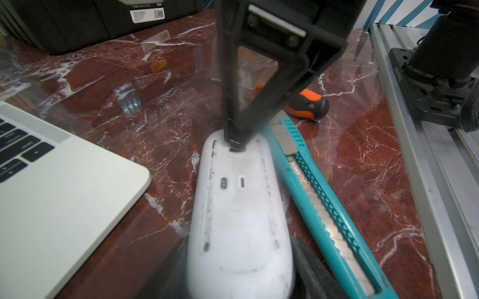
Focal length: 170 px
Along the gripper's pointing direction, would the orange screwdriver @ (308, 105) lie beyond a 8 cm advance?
Yes.
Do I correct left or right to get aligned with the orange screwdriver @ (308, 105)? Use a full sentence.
In this image, the orange screwdriver @ (308, 105) sits on the gripper's right.
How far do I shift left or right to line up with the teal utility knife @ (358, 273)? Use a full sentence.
The left/right displacement of the teal utility knife @ (358, 273) relative to the tool tip is 6.4 cm to the right.
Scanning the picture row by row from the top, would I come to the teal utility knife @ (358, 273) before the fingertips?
No.
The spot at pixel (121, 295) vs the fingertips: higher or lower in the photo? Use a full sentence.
In the photo, the spot at pixel (121, 295) appears lower than the fingertips.
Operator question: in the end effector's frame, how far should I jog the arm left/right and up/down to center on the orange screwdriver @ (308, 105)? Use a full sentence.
In the tool frame, pointing the fingers straight at the orange screwdriver @ (308, 105) calls for a shift of 7.0 cm to the right and 4.8 cm up.
